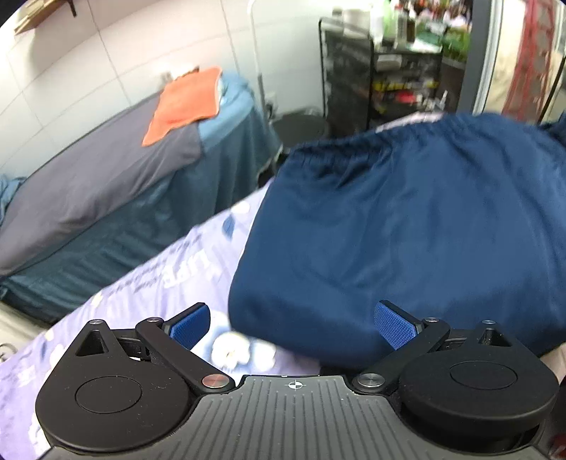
(1) Of pixel <107, 348> and pixel <92, 95>, which lies nearer to the camera?
Solution: Pixel <107, 348>
(2) Could you tell me how far apart pixel <92, 95> and pixel <164, 217> really are? [centimetres]
Solution: Roughly 75.8 cm
(3) Depth-wise, how much farther is pixel <161, 201> than pixel <128, 364>? [centimetres]
Solution: Roughly 73.1 cm
(4) Report the point-to-point distance between pixel <128, 364> and pixel <107, 348>. [centimetres]
Solution: Roughly 1.8 cm
(5) Looking at this photo, what's the depth of pixel <213, 292>? [centimetres]
Solution: Roughly 44.4 cm
